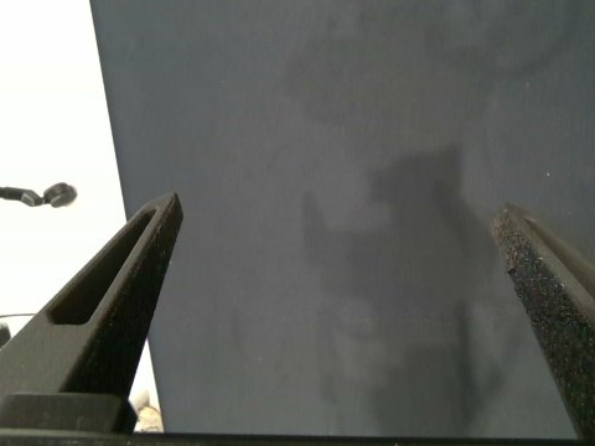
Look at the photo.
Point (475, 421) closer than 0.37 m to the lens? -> yes
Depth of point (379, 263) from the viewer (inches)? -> The camera is 11.6 in from point (379, 263).
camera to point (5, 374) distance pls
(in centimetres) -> 6.9 cm, roughly.
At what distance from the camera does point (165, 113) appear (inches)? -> Estimated at 12.6 in.
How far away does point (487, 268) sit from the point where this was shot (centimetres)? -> I'd say 27.4 cm.
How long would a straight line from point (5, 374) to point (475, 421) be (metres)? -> 0.313 m or so.
